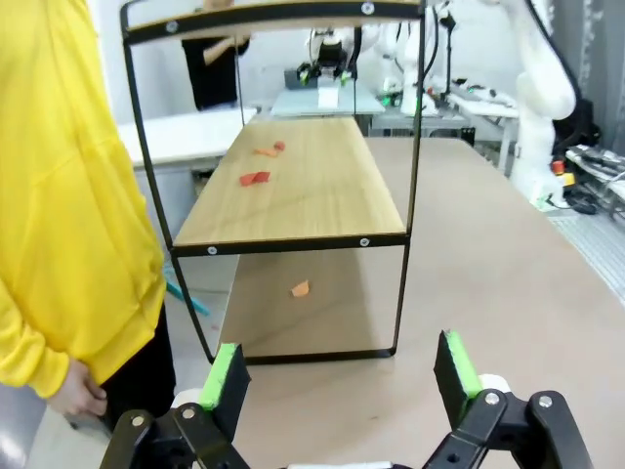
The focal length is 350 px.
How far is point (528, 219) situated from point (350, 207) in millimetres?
481

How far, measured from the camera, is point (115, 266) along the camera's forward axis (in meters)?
0.479

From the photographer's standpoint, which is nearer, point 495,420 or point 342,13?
point 495,420

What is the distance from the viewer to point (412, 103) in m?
1.833

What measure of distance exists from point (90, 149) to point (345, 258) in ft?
1.372

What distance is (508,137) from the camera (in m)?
1.839

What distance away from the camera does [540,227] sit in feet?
1.921

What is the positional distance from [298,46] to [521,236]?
3184 millimetres

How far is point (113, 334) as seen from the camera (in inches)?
18.33

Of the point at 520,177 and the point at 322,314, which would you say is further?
the point at 520,177

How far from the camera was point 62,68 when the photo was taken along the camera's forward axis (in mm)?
339

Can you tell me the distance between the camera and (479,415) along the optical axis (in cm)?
8.3

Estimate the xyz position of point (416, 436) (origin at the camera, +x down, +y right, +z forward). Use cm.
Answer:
(17.2, 9.1, 29.2)

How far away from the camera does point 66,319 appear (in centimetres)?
39.8

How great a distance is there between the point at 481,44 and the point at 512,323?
372.7 cm

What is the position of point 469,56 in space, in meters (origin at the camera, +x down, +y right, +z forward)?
(-2.043, 1.552, 3.057)

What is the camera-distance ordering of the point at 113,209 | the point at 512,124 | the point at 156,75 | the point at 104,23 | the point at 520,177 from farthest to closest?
the point at 156,75, the point at 512,124, the point at 104,23, the point at 520,177, the point at 113,209

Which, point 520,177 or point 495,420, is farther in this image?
point 520,177

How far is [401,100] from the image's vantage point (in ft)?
6.206

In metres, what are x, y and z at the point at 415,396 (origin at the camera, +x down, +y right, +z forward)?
(0.146, 0.097, 0.330)

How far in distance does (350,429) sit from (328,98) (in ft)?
5.932

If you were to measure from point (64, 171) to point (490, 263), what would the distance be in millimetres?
630

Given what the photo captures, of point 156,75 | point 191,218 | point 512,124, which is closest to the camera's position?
point 191,218
